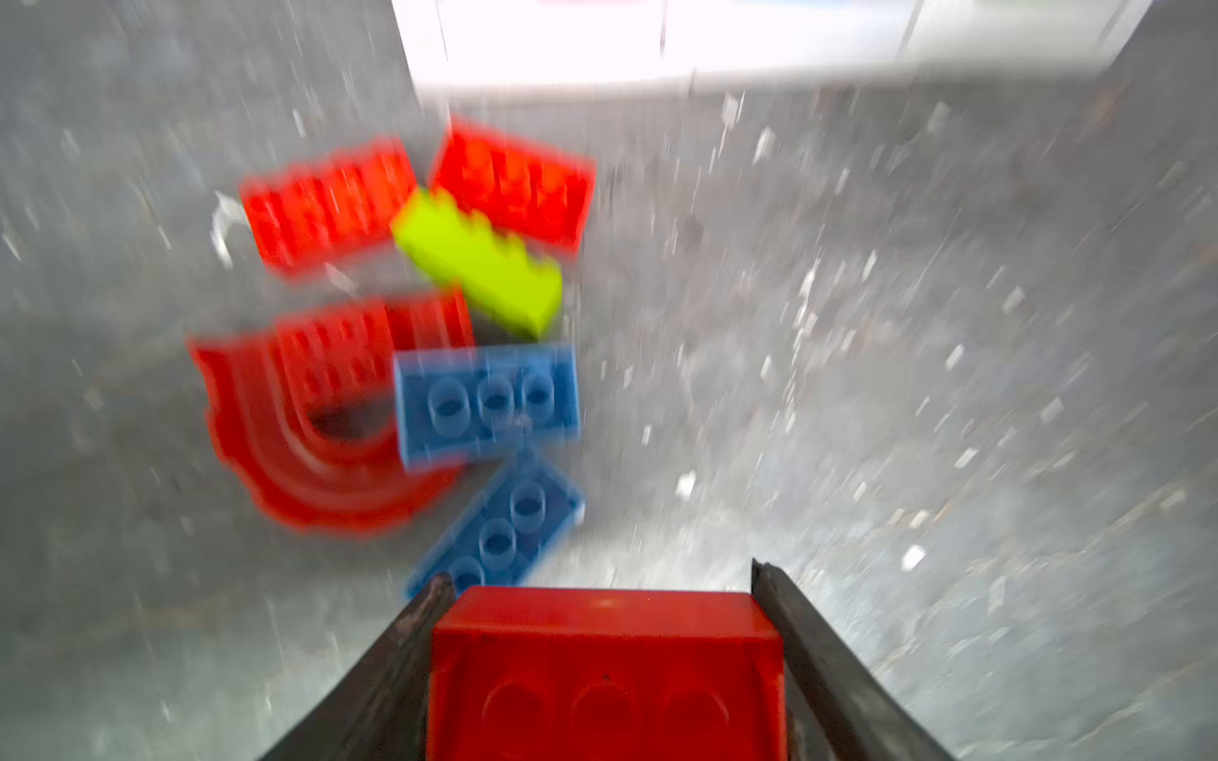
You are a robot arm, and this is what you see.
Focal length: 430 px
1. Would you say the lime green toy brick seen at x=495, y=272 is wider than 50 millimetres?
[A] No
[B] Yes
[A] No
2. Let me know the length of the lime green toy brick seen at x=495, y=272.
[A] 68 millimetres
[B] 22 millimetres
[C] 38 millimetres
[A] 68 millimetres
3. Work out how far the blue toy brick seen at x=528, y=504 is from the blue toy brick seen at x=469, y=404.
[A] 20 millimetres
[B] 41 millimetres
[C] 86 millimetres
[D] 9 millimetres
[B] 41 millimetres
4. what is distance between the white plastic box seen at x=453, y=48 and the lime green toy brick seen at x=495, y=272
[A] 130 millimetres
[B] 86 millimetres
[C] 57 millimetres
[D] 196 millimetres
[B] 86 millimetres
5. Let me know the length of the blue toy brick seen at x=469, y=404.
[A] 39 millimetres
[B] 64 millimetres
[B] 64 millimetres
